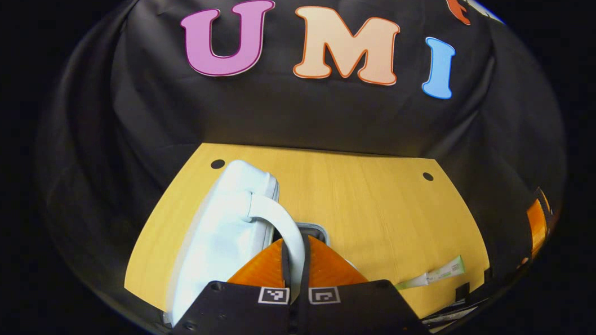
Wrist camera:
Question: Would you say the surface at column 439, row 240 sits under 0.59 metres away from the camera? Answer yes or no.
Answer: Yes

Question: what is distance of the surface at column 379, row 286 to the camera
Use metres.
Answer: 0.064 metres

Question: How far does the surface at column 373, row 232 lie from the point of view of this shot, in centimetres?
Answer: 33.5 centimetres

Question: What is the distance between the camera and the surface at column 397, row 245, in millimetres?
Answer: 306 millimetres

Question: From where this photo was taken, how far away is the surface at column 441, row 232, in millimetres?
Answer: 312 millimetres

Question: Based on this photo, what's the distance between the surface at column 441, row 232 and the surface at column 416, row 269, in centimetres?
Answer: 13.9 centimetres

